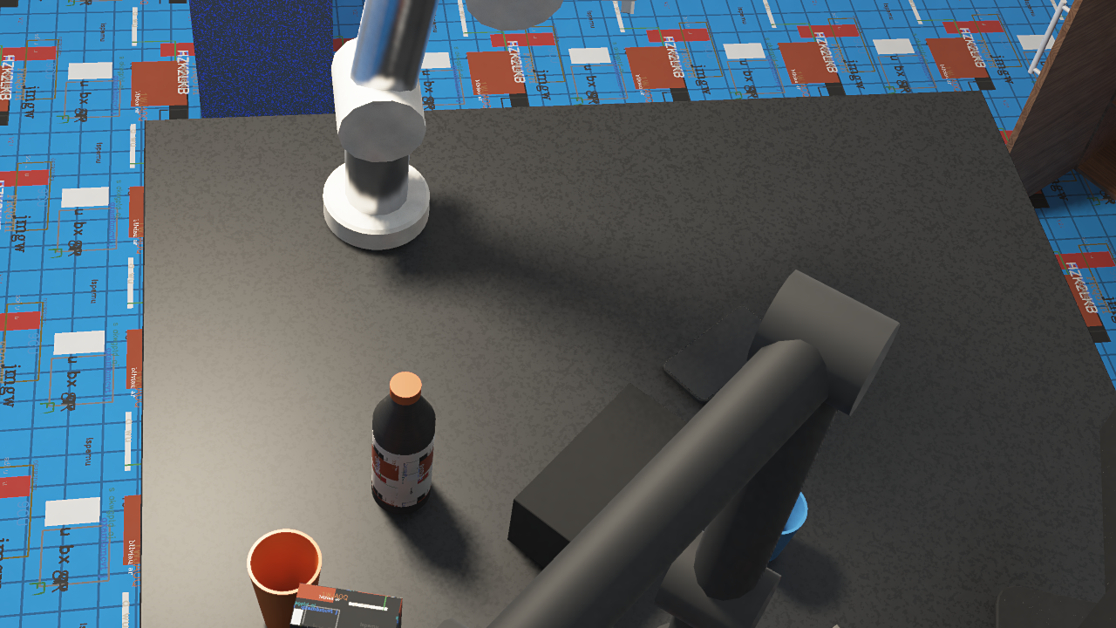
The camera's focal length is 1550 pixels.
> Okay, pixel (1106, 422) versus pixel (329, 107): which one's closer to the camera?
pixel (1106, 422)
> Okay, pixel (1, 494) versus the bottle at (403, 447): which one's closer to the camera?
the bottle at (403, 447)
> Okay, pixel (401, 177) versus the cup at (282, 572): which one's closer to the camera?
the cup at (282, 572)
> Okay, pixel (107, 253) versus pixel (603, 454): which one's closer to the camera?
pixel (603, 454)
